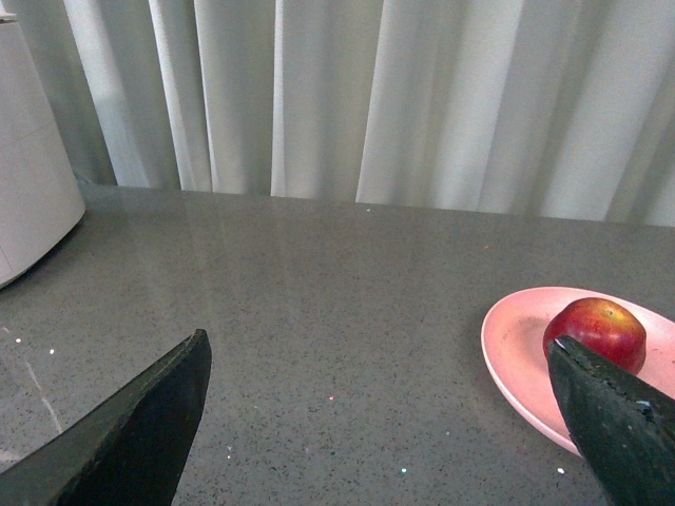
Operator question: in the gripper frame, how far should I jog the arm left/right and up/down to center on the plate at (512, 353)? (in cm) Right: 17.0 cm, then down: 22.7 cm.
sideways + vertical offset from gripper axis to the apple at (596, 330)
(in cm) Right: 21.9 cm, then down: 16.8 cm.
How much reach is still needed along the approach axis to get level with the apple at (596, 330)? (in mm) 208 mm.
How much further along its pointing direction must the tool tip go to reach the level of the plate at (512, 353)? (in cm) 24.4 cm.
